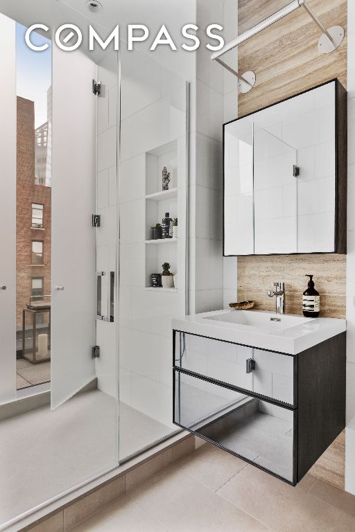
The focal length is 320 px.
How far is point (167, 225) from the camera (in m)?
1.818
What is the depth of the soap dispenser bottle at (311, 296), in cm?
153.6
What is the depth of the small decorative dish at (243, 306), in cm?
182.0
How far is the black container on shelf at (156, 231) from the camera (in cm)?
177.9
